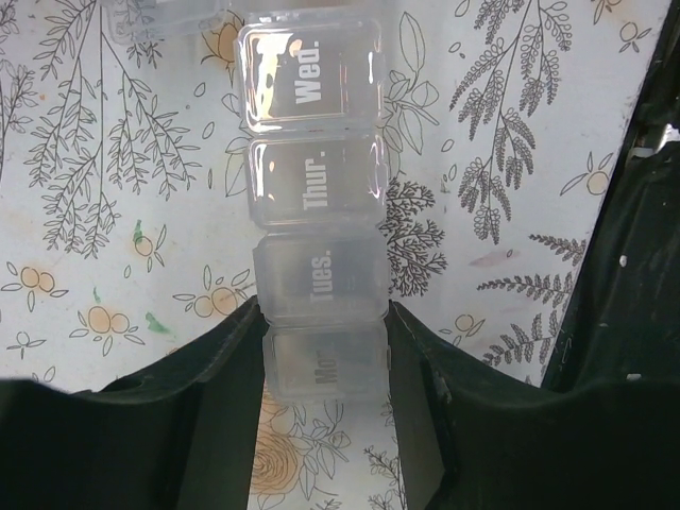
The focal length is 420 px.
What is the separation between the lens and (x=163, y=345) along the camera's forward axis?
0.187 metres

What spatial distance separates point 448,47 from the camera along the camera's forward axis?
149 mm

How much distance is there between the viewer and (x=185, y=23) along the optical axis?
0.156 m

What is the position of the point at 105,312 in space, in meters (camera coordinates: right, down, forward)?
(-0.102, 0.024, 0.186)

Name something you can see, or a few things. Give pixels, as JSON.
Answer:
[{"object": "clear pill-organiser strip", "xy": [312, 191]}]

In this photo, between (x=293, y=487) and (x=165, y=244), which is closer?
(x=165, y=244)

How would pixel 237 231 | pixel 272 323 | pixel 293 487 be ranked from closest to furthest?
pixel 272 323
pixel 237 231
pixel 293 487

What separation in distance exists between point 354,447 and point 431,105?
150mm

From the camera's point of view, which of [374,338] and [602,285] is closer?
[374,338]

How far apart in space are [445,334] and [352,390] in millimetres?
56

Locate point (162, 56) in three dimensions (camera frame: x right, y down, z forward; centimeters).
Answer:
(-6.6, -7.8, 16.0)

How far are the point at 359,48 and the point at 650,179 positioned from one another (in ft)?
0.403

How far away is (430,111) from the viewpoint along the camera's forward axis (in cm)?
15.5

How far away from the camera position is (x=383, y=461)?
0.190 metres

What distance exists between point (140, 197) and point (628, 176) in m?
0.192

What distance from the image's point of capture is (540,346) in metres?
0.171

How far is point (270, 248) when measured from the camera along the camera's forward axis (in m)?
0.121

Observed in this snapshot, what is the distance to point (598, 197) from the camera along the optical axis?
15.6 cm
